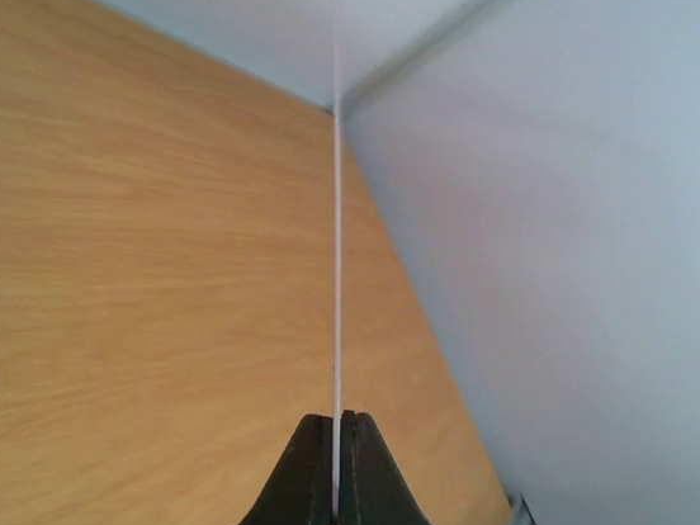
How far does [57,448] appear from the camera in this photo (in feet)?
0.90

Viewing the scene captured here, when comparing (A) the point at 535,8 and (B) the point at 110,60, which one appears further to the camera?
(A) the point at 535,8

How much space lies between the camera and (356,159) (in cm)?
86.3

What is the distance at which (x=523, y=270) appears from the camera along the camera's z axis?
2.508 ft

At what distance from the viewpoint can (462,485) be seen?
25.44 inches

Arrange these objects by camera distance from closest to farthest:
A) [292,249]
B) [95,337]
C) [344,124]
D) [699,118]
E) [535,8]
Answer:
1. [95,337]
2. [292,249]
3. [699,118]
4. [535,8]
5. [344,124]

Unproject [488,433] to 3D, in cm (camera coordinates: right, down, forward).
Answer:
(21.8, 26.8, 78.4)

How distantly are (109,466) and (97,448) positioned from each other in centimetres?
1.3

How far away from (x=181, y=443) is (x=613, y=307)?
61.2 centimetres

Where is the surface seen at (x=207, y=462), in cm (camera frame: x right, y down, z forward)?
(-10.3, 14.4, 35.3)

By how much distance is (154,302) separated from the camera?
37.7 centimetres

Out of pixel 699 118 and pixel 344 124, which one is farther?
pixel 344 124

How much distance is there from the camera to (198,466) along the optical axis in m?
0.34

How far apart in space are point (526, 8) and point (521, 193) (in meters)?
0.28

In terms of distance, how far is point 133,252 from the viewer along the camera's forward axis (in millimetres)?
382

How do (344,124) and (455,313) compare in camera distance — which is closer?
(455,313)

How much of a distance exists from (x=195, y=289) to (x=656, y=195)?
0.62m

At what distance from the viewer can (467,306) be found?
80.1cm

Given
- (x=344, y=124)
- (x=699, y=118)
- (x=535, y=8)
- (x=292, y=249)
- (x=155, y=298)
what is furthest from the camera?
(x=344, y=124)

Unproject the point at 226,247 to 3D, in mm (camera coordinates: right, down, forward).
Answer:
(-119, -14, 475)

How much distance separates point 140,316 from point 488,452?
60.9 centimetres

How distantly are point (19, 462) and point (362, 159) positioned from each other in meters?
0.73

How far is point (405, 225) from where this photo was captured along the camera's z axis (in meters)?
0.85
